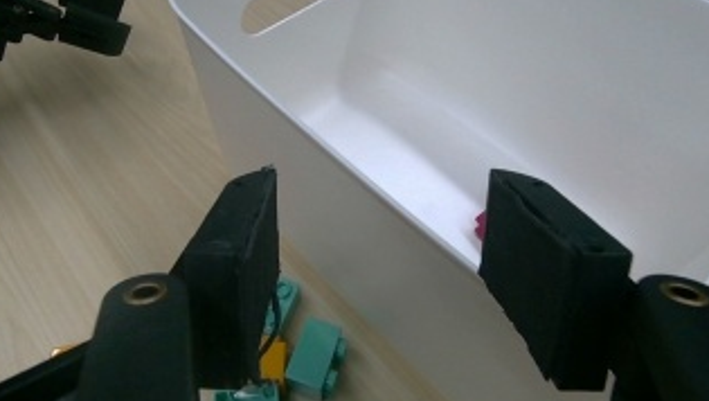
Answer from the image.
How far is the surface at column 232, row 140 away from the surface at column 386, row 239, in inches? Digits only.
4.5
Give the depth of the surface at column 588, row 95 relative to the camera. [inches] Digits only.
11.2
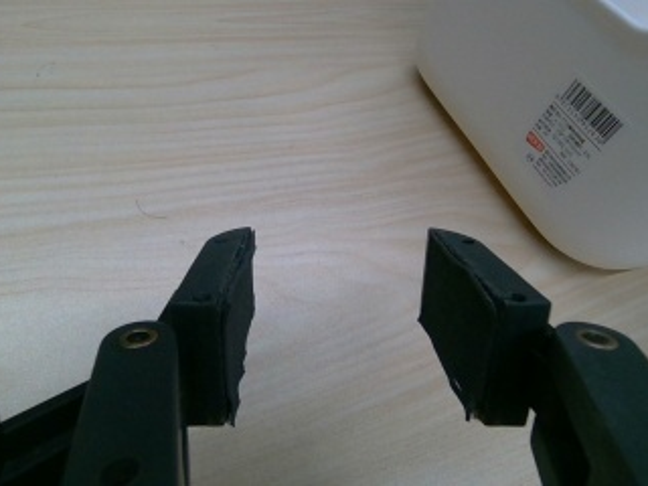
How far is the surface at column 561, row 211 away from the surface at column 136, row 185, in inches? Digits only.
6.6
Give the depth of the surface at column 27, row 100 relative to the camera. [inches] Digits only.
7.2
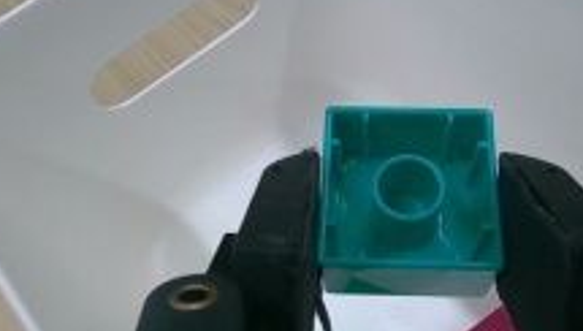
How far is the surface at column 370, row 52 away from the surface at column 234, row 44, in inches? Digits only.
2.7
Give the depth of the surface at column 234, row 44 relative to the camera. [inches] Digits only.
10.6
